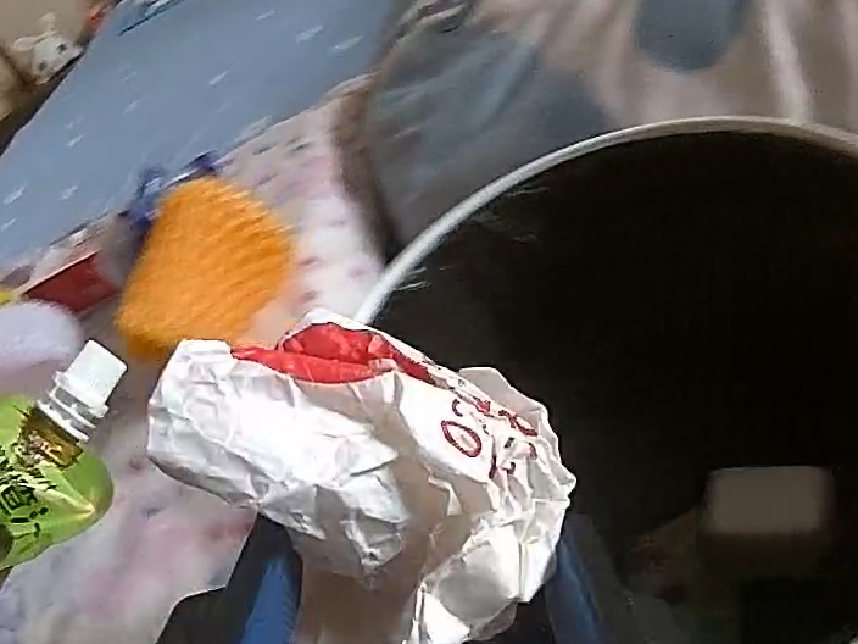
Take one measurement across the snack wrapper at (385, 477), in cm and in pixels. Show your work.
True span ≈ 5.3 cm
Endpoints: (272, 347), (509, 619)
Span in the image = √((509 - 272)² + (619 - 347)²) = 361 px
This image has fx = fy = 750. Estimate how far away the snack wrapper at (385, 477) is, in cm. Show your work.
Distance = focal length × true span / span in the image = 750 × 5.3 / 361 = 11.0 cm
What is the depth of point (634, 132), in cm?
25.2
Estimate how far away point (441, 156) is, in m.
0.349
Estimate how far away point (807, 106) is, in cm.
26.3
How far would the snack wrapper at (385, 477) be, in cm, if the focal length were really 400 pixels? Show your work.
Distance = focal length × true span / span in the image = 400 × 5.3 / 361 = 5.9 cm
